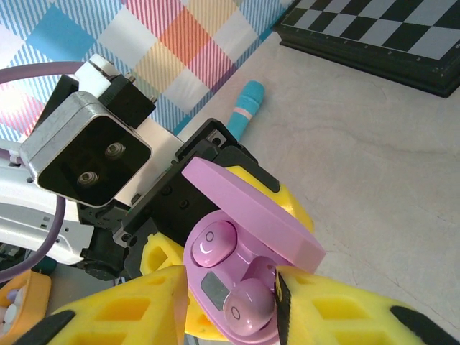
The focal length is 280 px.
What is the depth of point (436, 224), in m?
0.28
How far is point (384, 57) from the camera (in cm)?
36.7
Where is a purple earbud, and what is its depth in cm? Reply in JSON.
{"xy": [249, 303], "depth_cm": 8.6}
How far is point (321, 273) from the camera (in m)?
0.33
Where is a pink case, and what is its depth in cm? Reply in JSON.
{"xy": [270, 235], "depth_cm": 8.0}
